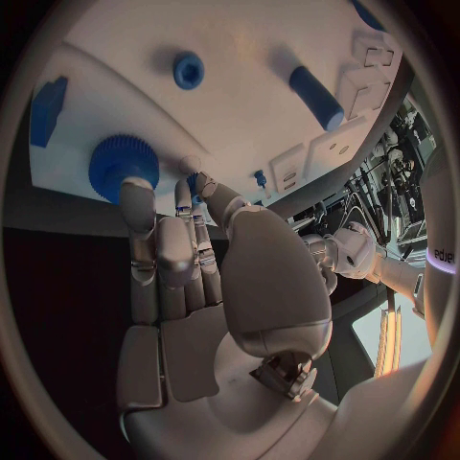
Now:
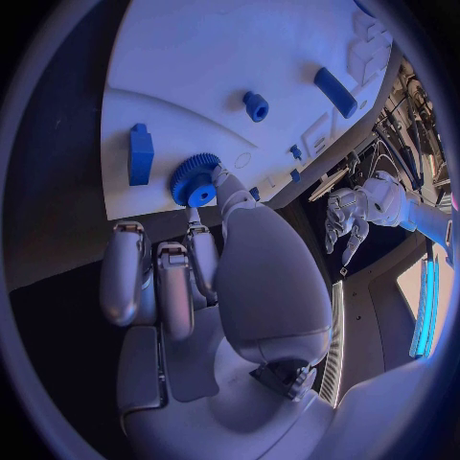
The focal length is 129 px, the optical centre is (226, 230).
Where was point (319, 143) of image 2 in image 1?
[289, 178]
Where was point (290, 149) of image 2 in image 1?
[255, 173]
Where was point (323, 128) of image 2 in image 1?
[296, 161]
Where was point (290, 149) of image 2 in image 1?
[255, 174]
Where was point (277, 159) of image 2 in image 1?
[236, 180]
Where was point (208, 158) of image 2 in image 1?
[137, 144]
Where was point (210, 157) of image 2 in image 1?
[140, 144]
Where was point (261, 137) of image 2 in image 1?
[210, 137]
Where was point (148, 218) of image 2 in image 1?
[75, 200]
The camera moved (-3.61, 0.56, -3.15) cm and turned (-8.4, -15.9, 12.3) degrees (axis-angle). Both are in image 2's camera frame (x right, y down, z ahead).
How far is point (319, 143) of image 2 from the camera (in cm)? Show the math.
In image 1: (289, 178)
Lens distortion: too large to triangulate
Estimated depth ≈ 18.2 cm
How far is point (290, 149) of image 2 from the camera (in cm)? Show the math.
In image 1: (255, 174)
Lens distortion: too large to triangulate
Estimated depth ≈ 17.4 cm
